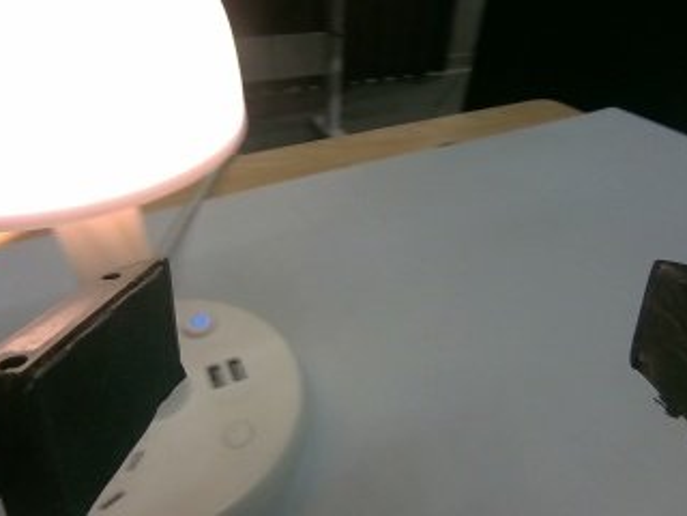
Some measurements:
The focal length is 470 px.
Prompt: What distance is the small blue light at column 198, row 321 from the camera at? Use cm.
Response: 22 cm.

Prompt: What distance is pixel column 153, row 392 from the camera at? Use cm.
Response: 9 cm.

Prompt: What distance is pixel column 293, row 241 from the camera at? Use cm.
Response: 33 cm.

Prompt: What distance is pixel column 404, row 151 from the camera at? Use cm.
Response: 47 cm.

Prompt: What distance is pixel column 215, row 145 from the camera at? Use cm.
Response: 12 cm.

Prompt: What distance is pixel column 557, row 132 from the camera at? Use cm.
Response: 49 cm.

